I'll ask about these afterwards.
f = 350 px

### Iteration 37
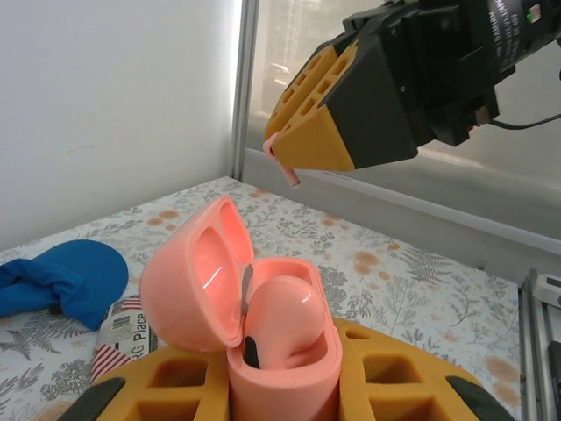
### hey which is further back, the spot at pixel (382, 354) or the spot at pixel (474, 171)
spot at pixel (474, 171)

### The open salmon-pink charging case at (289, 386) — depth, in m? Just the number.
0.054

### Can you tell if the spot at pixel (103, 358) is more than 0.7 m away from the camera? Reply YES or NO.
NO

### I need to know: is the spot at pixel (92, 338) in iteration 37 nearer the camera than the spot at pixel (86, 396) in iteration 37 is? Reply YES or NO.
NO

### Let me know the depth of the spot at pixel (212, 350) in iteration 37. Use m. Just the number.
0.061


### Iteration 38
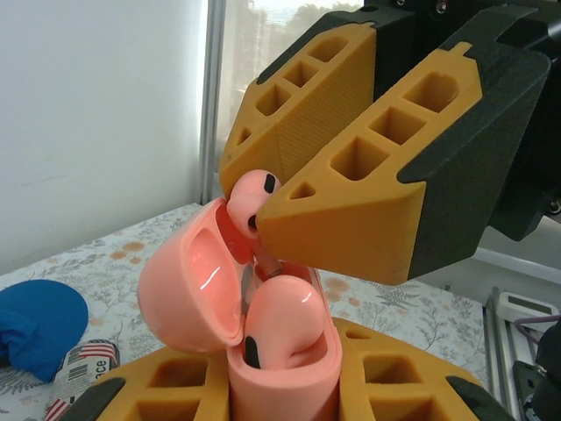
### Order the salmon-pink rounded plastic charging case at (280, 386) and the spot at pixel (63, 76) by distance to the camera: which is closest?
salmon-pink rounded plastic charging case at (280, 386)

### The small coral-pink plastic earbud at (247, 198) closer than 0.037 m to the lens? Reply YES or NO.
NO

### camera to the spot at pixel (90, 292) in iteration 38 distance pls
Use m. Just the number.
0.532


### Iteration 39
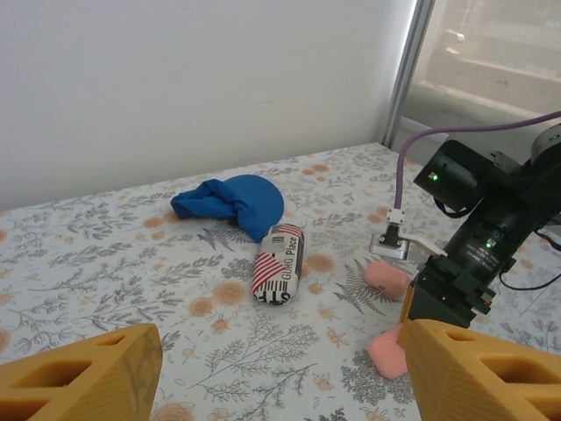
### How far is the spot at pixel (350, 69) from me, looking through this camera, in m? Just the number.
0.840

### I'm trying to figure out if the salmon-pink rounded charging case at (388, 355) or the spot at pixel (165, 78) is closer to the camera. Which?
salmon-pink rounded charging case at (388, 355)

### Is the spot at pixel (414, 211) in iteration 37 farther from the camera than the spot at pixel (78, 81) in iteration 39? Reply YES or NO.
YES


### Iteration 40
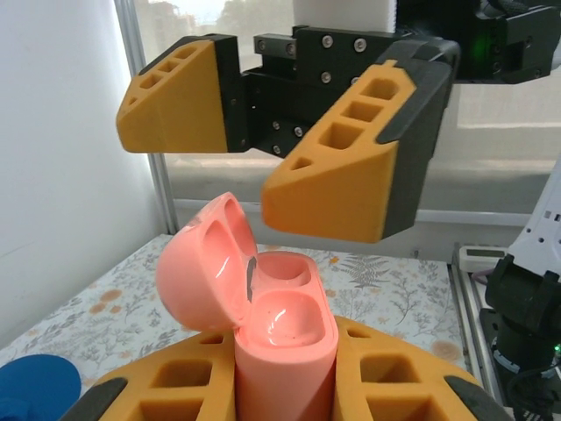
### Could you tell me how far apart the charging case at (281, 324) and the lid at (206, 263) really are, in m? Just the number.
0.025

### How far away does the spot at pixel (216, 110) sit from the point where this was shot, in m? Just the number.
0.180

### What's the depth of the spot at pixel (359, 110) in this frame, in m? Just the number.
0.107

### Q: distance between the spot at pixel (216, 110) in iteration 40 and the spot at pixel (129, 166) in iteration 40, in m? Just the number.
0.758

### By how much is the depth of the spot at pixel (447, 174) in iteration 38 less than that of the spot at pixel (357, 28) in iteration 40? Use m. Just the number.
0.085

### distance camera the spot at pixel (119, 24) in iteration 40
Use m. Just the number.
0.785

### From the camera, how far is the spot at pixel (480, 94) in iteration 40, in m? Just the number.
0.679

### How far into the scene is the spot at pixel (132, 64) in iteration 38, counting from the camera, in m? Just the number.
0.685

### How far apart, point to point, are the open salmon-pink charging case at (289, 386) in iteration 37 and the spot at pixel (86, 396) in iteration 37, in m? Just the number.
0.037

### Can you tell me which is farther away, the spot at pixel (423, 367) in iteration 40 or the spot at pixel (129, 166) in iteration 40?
spot at pixel (129, 166) in iteration 40

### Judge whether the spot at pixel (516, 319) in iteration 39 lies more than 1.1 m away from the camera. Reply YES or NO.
NO

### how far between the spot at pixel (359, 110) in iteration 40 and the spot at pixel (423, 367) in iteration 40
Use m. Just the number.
0.074

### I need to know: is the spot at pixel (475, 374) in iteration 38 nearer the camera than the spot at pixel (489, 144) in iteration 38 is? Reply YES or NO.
NO

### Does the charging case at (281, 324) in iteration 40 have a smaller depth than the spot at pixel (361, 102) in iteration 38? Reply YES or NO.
YES

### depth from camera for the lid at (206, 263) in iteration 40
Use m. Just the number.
0.066

